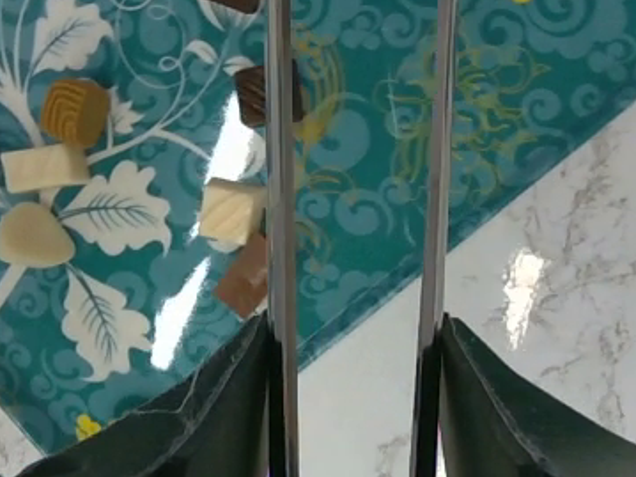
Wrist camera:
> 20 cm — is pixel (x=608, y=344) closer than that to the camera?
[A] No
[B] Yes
A
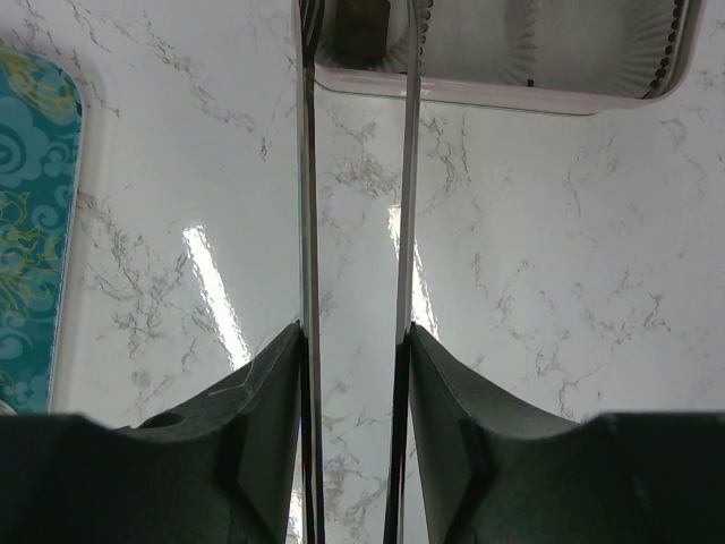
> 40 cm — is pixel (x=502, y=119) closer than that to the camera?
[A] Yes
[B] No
A
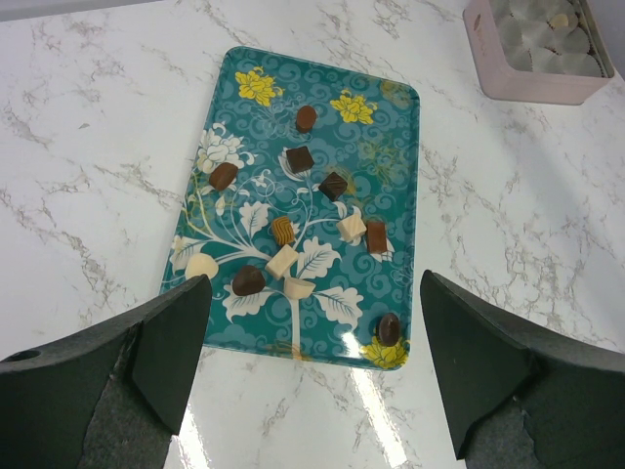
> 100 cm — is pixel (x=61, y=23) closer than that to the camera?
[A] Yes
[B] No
A
